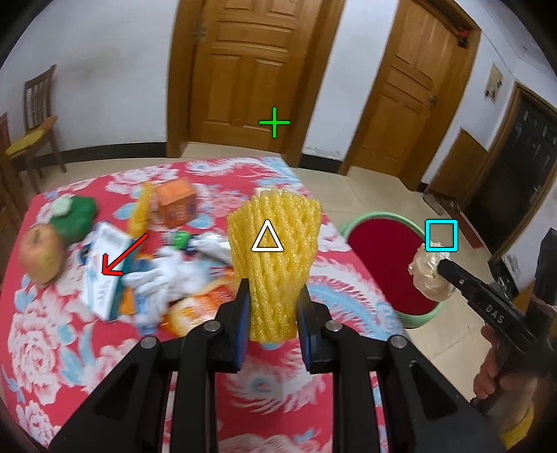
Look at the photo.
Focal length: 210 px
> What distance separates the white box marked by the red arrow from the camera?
approx. 15.4 cm
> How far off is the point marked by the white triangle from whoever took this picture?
approx. 12.2 cm
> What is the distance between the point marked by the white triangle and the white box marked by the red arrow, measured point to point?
approx. 16.6 cm
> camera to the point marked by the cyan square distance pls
approx. 144.9 cm
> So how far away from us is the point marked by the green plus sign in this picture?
approx. 150.9 cm
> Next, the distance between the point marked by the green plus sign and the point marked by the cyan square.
approx. 169.0 cm
